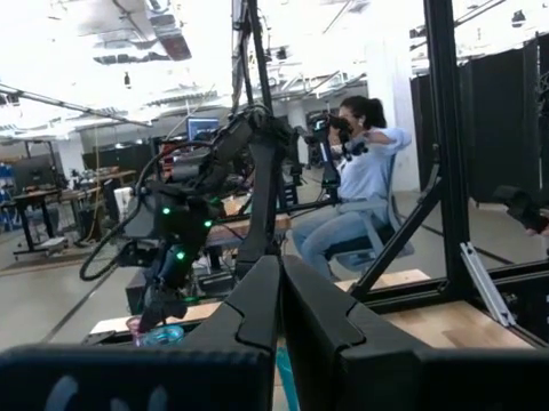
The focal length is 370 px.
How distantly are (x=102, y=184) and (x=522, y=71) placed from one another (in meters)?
5.08

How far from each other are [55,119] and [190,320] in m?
5.16

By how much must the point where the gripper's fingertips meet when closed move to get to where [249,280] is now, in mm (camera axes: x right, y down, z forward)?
(-8, -3, -25)

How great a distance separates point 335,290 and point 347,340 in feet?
0.07

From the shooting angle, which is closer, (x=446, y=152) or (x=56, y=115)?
(x=446, y=152)

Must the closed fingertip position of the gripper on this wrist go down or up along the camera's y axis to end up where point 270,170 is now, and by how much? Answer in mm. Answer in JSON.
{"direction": "up", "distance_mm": 86}

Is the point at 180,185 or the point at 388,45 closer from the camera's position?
the point at 180,185

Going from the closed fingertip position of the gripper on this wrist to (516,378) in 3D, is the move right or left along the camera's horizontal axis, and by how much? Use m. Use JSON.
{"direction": "right", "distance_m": 0.021}

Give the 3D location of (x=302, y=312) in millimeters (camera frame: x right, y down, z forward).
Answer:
(6, 23, 80)

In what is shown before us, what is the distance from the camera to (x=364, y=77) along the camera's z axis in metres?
4.76

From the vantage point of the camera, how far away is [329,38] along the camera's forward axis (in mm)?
4590

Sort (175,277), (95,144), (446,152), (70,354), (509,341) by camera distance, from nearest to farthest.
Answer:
(70,354)
(175,277)
(509,341)
(446,152)
(95,144)

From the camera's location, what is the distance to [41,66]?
430.2cm

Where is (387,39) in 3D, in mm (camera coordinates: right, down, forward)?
(1286, -1912, 4345)

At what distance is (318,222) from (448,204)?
121.9 cm

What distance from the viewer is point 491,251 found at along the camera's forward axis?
3.24 metres

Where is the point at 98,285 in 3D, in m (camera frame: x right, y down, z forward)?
(-1.828, 0.839, 3.720)

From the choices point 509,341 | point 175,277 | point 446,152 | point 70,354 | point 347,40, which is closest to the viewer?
point 70,354

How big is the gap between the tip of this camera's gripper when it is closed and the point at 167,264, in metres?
0.43

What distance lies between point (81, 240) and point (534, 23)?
6.08m

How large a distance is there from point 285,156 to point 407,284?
0.36 metres

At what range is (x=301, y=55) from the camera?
462.0 centimetres

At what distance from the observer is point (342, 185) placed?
190.4 centimetres

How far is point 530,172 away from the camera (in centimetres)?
366.8

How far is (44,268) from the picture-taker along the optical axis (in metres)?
4.63

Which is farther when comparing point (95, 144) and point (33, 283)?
point (95, 144)

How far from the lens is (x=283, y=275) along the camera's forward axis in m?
0.09
